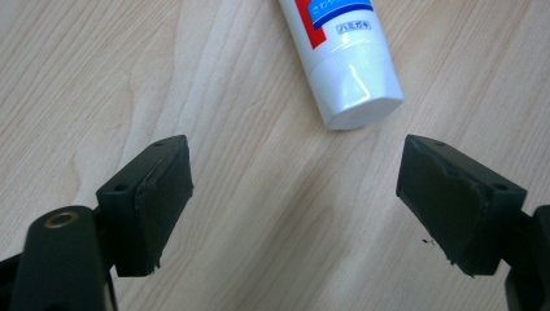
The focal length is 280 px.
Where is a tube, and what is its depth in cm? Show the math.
Position in the image: (335, 26)
Opposite edges: (304, 69), (384, 40)
Apparent span = sqrt((384 - 304)**2 + (69 - 40)**2) = 85 px
Real span ~ 3.7 cm
Depth = focal length * real span / apparent span = 280 * 3.7 / 85 = 12.2 cm
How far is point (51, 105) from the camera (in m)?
0.154
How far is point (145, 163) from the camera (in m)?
0.079
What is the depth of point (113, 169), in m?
0.150
